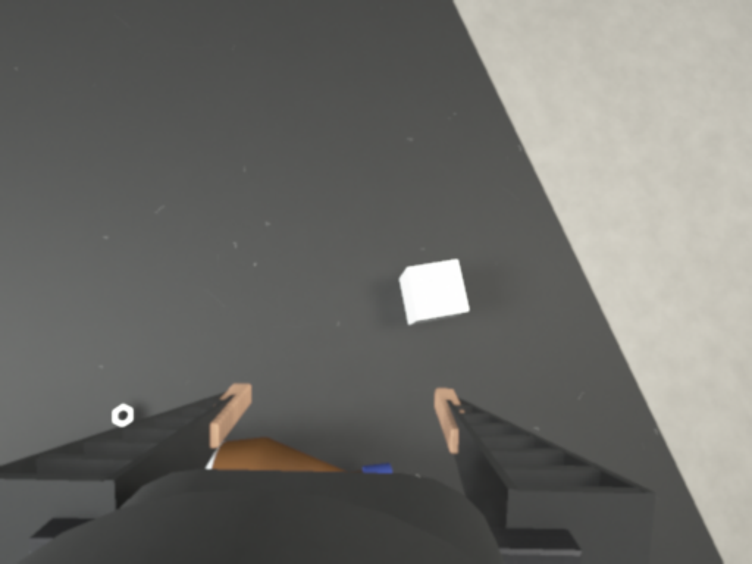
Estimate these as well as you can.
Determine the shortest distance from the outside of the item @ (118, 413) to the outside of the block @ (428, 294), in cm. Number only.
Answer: 15.7
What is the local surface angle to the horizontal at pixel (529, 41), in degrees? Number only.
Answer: 0
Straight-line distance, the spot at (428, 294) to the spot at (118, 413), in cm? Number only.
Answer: 17.7
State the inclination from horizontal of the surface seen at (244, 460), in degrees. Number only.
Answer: 56
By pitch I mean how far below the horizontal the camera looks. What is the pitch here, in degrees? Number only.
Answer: 78
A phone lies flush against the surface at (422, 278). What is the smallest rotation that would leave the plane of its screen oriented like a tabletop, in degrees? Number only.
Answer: 0
